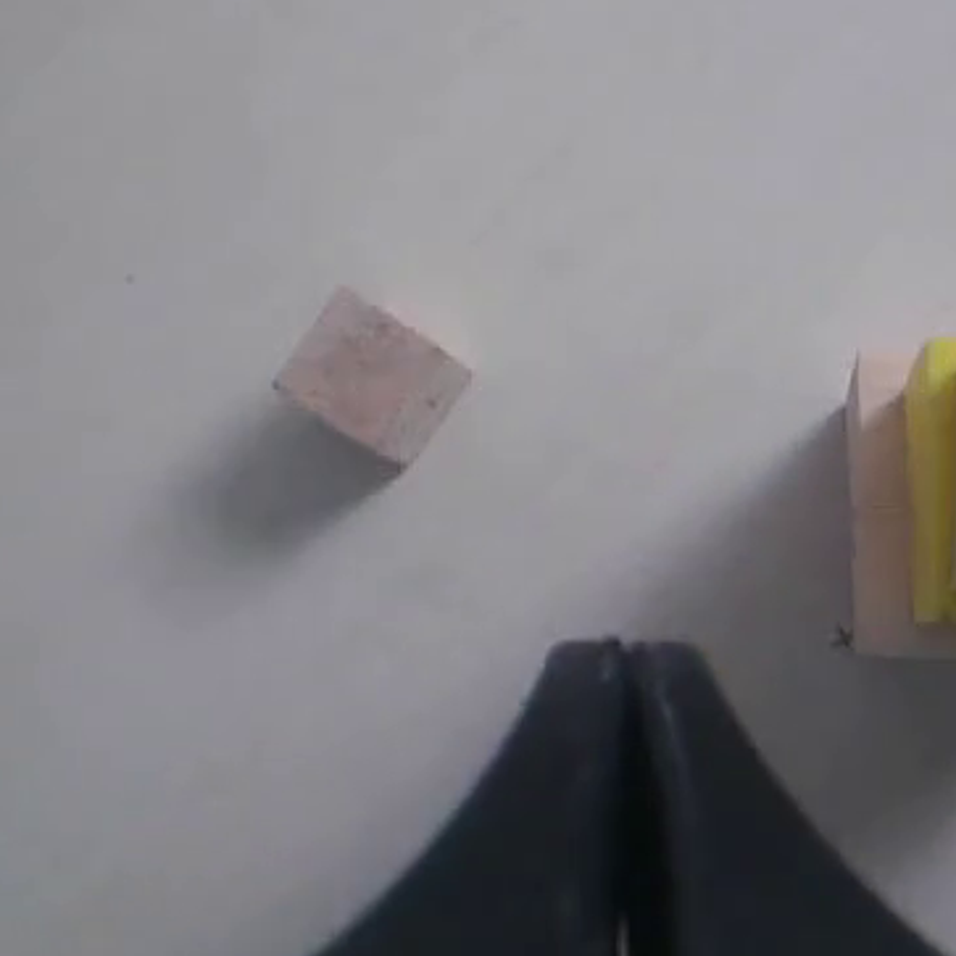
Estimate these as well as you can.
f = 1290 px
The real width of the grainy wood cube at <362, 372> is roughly 2.0 inches.
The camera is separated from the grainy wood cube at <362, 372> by 15.3 inches.
